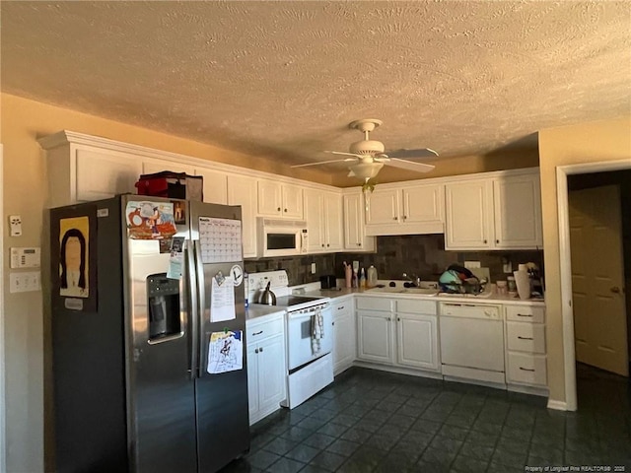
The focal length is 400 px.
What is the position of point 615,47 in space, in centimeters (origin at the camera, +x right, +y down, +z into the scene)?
(152, -95, 201)

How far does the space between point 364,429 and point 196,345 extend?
5.28ft

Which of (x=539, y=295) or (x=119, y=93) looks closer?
(x=119, y=93)

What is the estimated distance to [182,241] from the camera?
2.41 meters

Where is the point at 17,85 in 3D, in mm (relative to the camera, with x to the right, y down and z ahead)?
(-1733, -880, 2314)

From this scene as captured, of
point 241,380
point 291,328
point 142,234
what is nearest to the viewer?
point 142,234

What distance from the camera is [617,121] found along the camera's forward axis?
320 centimetres

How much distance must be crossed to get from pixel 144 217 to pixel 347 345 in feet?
9.91

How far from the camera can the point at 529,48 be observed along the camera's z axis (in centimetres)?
200

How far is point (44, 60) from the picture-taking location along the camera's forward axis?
6.63ft

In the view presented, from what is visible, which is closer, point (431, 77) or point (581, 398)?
point (431, 77)

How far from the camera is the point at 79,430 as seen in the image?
7.64ft

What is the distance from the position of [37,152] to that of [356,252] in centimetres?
377

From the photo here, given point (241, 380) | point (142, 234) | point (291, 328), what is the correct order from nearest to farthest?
1. point (142, 234)
2. point (241, 380)
3. point (291, 328)

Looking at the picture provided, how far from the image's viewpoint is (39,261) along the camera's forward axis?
255 cm

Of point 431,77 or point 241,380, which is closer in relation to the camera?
point 431,77

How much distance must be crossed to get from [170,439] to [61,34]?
2.13 meters

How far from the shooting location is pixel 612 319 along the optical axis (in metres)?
4.29

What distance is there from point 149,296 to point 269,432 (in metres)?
1.64

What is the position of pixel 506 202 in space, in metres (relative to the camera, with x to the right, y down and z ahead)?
(1.98, -0.35, 4.13)

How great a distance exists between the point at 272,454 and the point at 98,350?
55.9 inches

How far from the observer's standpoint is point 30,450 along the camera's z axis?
2.47 m

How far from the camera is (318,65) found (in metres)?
2.12
